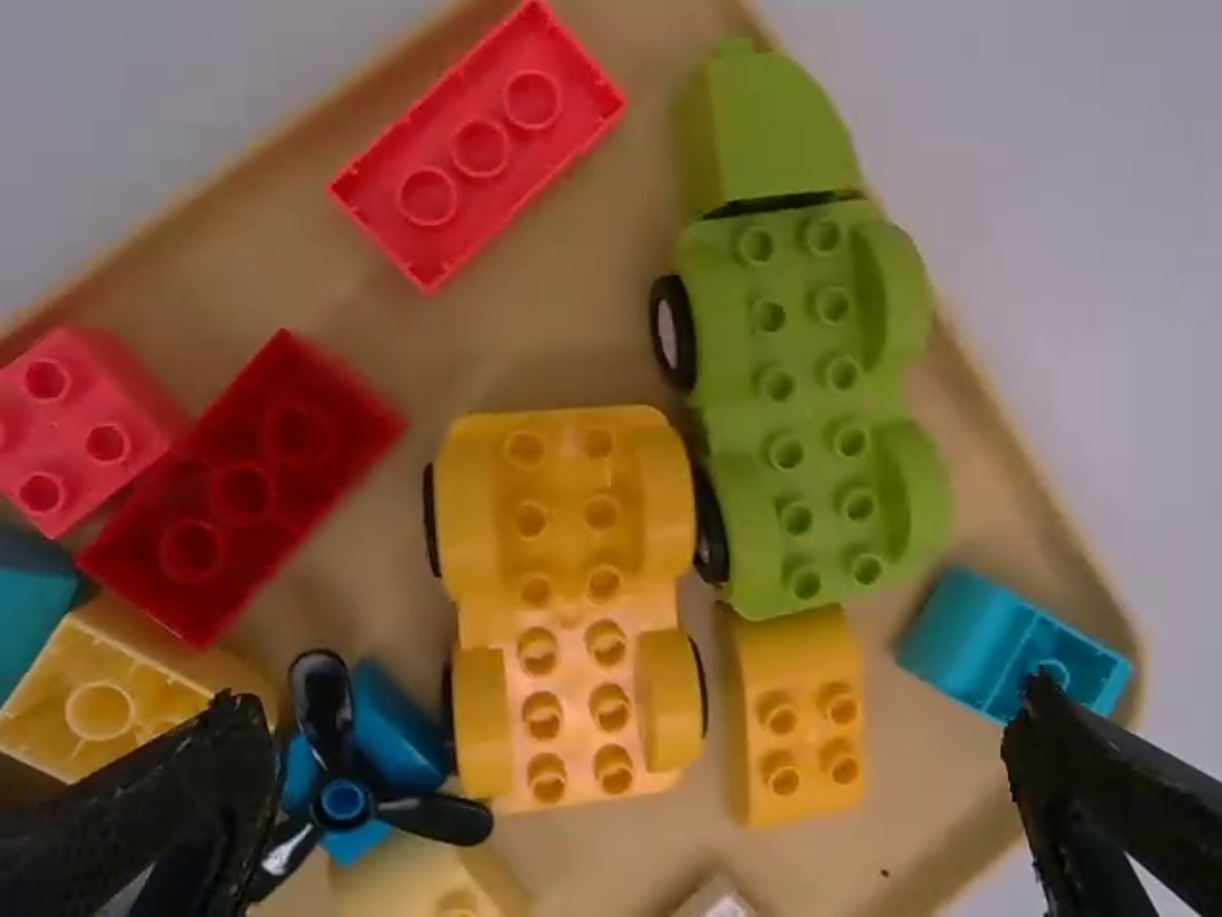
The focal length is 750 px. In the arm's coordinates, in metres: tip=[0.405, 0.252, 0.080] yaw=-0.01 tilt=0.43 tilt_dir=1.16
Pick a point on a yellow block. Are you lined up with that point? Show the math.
Yellow block: pixel (791, 667)
Going straight down, the gripper lands at: (571, 596)
Error right in the picture ≈ 0.056 m
Error up in the picture ≈ -0.023 m
Picture right, in the arm's axes = (cos(yaw), sin(yaw)) = (cos(-0.01), sin(-0.01)) = (1.000, -0.010)
Picture up, in the arm's axes = (-sin(yaw), cos(yaw)) = (0.010, 1.000)
Move = error right * picture right + error up * picture up = 0.056 * (1.000, -0.010) + (-0.023) * (0.010, 1.000) = (0.056, -0.024) m
Goal = tip + move = (0.405, 0.252) + (0.056, -0.024) = (0.461, 0.228) m
Length of the move = sqrt(0.056^2 + (-0.024)^2) = 0.061 m
Lined up (within 0.02 m)? 0.061 >= 0.02, so no
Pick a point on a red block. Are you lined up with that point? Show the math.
Red block: pixel (527, 104)
Going straight down, the gripper lands at: (571, 596)
Error right in the picture ≈ -0.008 m
Error up in the picture ≈ 0.112 m
Picture right, in the arm's axes = (cos(yaw), sin(yaw)) = (cos(-0.01), sin(-0.01)) = (1.000, -0.010)
Picture up, in the arm's axes = (-sin(yaw), cos(yaw)) = (0.010, 1.000)
Move = error right * picture right + error up * picture up = -0.008 * (1.000, -0.010) + 0.112 * (0.010, 1.000) = (-0.007, 0.112) m
Goal = tip + move = (0.405, 0.252) + (-0.007, 0.112) = (0.398, 0.364) m
Length of the move = sqrt((-0.007)^2 + 0.112^2) = 0.112 m
Lined up (within 0.02 m)? 0.112 >= 0.02, so no
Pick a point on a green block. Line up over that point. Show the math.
Green block: pixel (760, 128)
Going straight down, the gripper lands at: (571, 596)
Error right in the picture ≈ 0.042 m
Error up in the picture ≈ 0.103 m
Picture right, in the arm's axes = (cos(yaw), sin(yaw)) = (cos(-0.01), sin(-0.01)) = (1.000, -0.010)
Picture up, in the arm's axes = (-sin(yaw), cos(yaw)) = (0.010, 1.000)
Move = error right * picture right + error up * picture up = 0.042 * (1.000, -0.010) + 0.103 * (0.010, 1.000) = (0.043, 0.103) m
Goal = tip + move = (0.405, 0.252) + (0.043, 0.103) = (0.448, 0.355) m
Length of the move = sqrt(0.043^2 + 0.103^2) = 0.112 m
Lined up before the move (within 0.02 m)? 0.112 >= 0.02, so no
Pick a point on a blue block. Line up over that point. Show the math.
Blue block: pixel (978, 639)
Going straight down, the gripper lands at: (571, 596)
Error right in the picture ≈ 0.109 m
Error up in the picture ≈ -0.019 m
Picture right, in the arm's axes = (cos(yaw), sin(yaw)) = (cos(-0.01), sin(-0.01)) = (1.000, -0.010)
Picture up, in the arm's axes = (-sin(yaw), cos(yaw)) = (0.010, 1.000)
Move = error right * picture right + error up * picture up = 0.109 * (1.000, -0.010) + (-0.019) * (0.010, 1.000) = (0.109, -0.020) m
Goal = tip + move = (0.405, 0.252) + (0.109, -0.020) = (0.514, 0.232) m
Length of the move = sqrt(0.109^2 + (-0.020)^2) = 0.111 m
Lined up before the move (within 0.02 m)? 0.111 >= 0.02, so no
